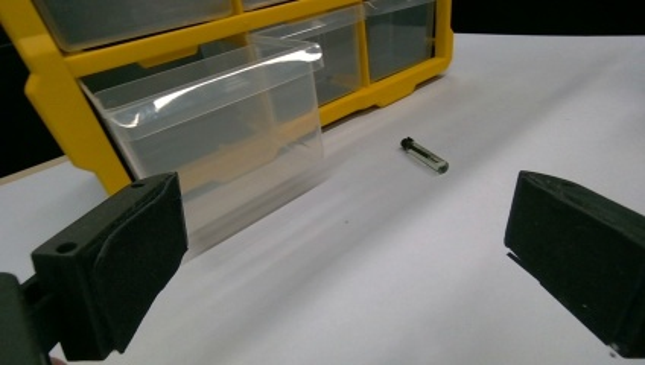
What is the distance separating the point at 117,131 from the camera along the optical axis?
0.471ft

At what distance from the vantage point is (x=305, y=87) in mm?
204

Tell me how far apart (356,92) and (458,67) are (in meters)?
0.187

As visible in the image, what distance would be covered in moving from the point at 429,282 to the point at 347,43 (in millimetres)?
243

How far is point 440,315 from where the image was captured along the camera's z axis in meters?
0.150

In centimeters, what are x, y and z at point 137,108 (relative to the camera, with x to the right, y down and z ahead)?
(-8.1, -3.2, 14.4)

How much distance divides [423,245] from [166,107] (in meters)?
0.151

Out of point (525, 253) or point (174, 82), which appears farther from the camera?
point (174, 82)

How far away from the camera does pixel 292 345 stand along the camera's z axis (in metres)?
0.148

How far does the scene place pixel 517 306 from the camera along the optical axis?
14.8cm

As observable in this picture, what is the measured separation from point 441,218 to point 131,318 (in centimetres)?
17.7

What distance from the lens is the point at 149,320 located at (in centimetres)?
17.1

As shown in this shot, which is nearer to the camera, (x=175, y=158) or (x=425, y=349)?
(x=425, y=349)

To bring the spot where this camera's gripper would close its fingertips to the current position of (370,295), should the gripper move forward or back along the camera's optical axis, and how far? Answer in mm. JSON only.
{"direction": "forward", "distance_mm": 53}

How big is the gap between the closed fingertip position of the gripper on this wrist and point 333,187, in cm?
13.7

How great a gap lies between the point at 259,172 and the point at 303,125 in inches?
1.66

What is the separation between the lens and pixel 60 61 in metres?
0.187

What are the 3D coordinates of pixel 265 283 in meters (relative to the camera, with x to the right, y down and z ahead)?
(-0.031, 0.055, 0.181)

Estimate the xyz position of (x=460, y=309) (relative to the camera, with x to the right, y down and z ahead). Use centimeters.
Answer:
(6.3, 5.8, 15.1)

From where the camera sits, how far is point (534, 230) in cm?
7.8

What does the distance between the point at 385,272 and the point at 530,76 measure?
1.101ft

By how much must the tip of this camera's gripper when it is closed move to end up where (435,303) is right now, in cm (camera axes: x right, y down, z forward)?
(4.4, 5.5, 4.4)

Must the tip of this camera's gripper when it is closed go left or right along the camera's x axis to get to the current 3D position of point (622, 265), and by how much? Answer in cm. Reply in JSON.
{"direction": "right", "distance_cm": 4.5}

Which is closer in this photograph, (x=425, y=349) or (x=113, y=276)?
(x=113, y=276)

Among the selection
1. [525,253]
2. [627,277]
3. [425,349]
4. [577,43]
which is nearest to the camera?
[627,277]

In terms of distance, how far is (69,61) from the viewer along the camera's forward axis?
19.3cm

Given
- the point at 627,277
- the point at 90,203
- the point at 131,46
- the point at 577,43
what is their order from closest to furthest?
the point at 627,277
the point at 131,46
the point at 90,203
the point at 577,43
